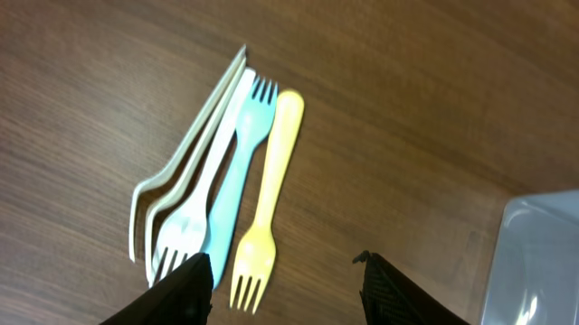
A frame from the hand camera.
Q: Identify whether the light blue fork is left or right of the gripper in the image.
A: left
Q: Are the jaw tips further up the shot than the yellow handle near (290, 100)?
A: no
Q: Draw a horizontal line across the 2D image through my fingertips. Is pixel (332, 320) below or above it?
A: below
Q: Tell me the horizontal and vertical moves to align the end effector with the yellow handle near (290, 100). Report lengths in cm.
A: right: 0.1 / up: 1.7
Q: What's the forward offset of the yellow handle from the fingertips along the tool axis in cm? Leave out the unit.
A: 15.1
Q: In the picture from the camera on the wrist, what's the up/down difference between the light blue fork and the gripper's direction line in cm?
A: up: 0.9
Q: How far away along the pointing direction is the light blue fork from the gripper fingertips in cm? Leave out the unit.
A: 13.6
